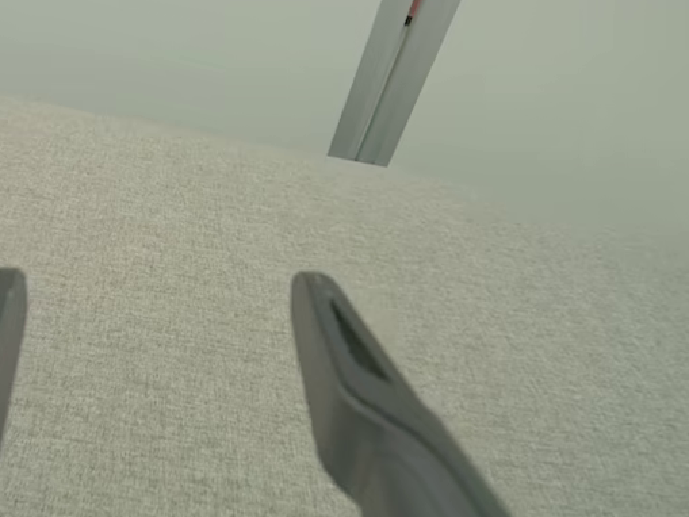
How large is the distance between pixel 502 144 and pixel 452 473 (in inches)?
31.12

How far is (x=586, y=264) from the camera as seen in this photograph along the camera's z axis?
43.5 centimetres

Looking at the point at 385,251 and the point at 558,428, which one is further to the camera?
the point at 385,251

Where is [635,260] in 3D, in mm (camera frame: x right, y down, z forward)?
(172, 1, 469)

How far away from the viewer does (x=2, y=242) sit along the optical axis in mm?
267

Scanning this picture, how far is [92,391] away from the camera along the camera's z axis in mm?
222

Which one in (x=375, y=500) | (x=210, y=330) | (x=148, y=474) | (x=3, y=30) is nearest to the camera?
(x=375, y=500)

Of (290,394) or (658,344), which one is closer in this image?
(290,394)

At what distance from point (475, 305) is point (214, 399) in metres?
0.158

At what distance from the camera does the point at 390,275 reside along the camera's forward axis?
1.143 feet

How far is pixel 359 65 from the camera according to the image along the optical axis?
74.9cm

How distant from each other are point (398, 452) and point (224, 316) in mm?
209

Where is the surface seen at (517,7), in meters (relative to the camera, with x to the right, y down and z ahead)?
(0.171, -0.258, 0.748)

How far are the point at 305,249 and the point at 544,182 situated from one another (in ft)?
1.923

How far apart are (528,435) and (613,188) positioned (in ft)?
2.190

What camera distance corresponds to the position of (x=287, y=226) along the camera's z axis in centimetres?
35.9

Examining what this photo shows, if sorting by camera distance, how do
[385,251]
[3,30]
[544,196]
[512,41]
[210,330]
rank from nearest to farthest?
[210,330]
[385,251]
[3,30]
[512,41]
[544,196]

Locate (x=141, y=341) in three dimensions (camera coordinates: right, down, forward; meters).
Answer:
(-0.077, 0.033, 0.250)

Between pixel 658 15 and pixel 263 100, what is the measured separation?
0.406 meters

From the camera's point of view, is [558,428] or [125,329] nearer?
[125,329]

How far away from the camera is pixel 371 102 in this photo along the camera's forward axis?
2.550ft

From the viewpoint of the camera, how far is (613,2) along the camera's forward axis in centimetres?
76.3

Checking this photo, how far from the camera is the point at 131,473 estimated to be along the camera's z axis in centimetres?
20.3
